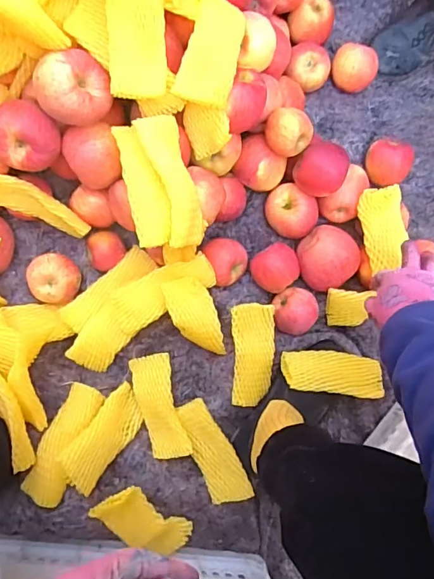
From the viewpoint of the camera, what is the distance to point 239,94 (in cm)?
54.3

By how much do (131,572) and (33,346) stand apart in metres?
0.332

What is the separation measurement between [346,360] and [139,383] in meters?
0.303

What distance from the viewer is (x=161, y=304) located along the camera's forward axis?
60.8cm

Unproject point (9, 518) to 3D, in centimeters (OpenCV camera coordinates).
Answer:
(-28.2, 31.2, 62.5)

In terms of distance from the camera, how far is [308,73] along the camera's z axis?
2.279 feet

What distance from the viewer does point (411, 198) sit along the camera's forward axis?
74.7 centimetres

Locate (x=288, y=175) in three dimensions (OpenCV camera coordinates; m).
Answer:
(0.104, -0.167, 0.672)

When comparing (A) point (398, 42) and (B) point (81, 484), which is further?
(A) point (398, 42)

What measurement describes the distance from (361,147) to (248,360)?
1.265ft

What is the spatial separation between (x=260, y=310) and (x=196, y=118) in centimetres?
27.0

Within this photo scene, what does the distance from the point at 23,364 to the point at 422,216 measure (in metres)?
0.636

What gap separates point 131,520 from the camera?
60.7 centimetres

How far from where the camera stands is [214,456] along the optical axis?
0.649 m

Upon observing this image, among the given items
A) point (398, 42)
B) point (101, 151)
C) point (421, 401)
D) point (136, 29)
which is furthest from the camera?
point (398, 42)

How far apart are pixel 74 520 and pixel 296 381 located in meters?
0.349

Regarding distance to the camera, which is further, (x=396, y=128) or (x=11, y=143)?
(x=396, y=128)

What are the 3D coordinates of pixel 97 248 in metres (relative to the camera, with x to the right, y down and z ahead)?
(-0.170, -0.058, 0.654)

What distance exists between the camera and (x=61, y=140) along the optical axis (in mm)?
577

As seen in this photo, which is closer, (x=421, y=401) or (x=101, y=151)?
(x=421, y=401)

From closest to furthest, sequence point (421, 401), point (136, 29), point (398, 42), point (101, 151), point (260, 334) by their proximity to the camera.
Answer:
point (421, 401), point (136, 29), point (101, 151), point (260, 334), point (398, 42)

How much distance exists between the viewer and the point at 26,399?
1.880 feet

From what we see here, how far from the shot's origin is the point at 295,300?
2.167 feet
